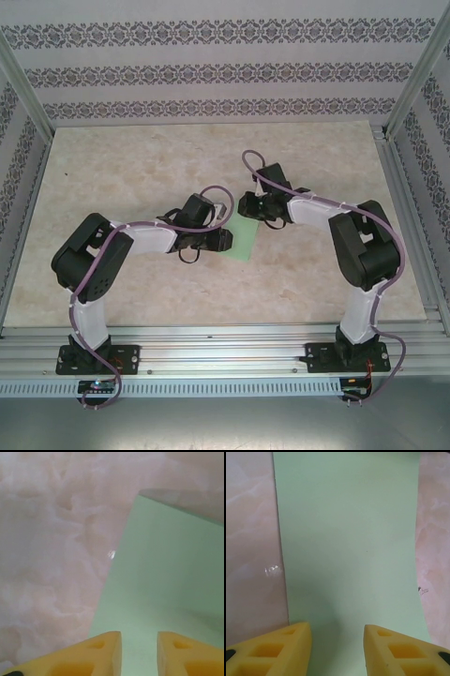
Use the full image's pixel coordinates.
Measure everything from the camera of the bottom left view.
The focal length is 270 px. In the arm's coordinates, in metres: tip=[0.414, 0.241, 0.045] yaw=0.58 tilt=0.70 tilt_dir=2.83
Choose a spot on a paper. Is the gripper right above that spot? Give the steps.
Paper: at (220, 581)
Where the gripper would land: (171, 625)
Gap right in the image ≈ 0.022 m
Gap up in the image ≈ 0.020 m
Image right, in the arm's axes = (cos(yaw), sin(yaw)) = (cos(0.58), sin(0.58)) = (0.836, 0.548)
Image up, in the arm's axes = (-sin(yaw), cos(yaw)) = (-0.548, 0.836)
Move = gap right · image right + gap up · image up = 0.022 · (0.836, 0.548) + 0.020 · (-0.548, 0.836) = (0.007, 0.029) m
New position = tip + move = (0.414, 0.241) + (0.007, 0.029) = (0.421, 0.270) m
Length of the move = √(0.007² + 0.029²) = 0.030 m
Lined up (within 0.02 m)? 0.030 ≥ 0.02, so no
